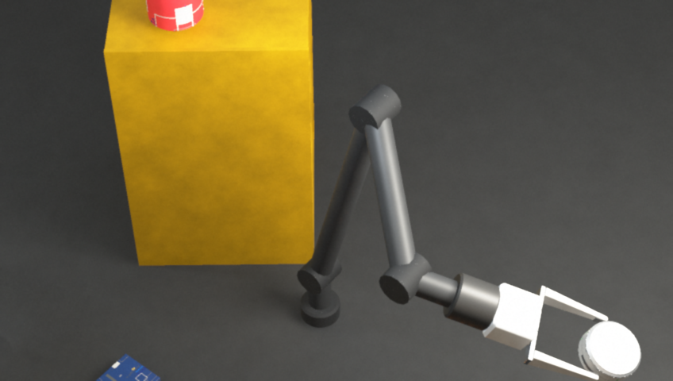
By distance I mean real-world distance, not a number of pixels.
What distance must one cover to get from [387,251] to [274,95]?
0.389 m

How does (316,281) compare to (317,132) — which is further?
(317,132)

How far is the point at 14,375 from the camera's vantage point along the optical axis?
7.872ft

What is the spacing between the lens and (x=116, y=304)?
2.502 meters

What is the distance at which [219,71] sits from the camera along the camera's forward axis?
2220 millimetres

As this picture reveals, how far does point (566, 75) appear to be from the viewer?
289.8 centimetres

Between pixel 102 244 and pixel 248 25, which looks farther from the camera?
pixel 102 244

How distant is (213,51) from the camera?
2.190 meters

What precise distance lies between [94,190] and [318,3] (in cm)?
68.5

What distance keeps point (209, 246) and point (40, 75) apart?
2.075 ft

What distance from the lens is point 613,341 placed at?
203.0cm

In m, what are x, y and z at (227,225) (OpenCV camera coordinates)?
(-0.190, 0.061, 2.485)

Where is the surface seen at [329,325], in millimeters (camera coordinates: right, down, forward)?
(-12, 233, 2467)

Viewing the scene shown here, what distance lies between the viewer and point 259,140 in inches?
91.80

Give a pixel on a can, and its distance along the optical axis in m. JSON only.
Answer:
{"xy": [609, 352], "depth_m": 2.020}

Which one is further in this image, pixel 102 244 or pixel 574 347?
pixel 102 244

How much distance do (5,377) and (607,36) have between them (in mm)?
1412

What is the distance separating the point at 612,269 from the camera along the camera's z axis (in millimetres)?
2550
